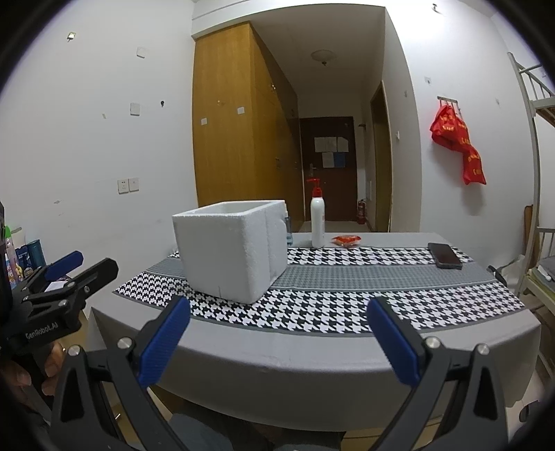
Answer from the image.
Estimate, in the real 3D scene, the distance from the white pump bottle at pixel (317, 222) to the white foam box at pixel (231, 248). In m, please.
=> Roughly 0.322 meters.
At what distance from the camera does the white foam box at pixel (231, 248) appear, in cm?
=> Roughly 33.9 centimeters.
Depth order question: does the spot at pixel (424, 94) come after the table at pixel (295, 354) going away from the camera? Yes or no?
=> Yes.
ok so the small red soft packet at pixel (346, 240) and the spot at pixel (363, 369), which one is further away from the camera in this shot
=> The small red soft packet at pixel (346, 240).
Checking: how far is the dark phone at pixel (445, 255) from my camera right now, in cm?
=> Roughly 44.1 centimeters.
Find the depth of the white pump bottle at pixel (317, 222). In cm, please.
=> Roughly 59.3 centimeters.
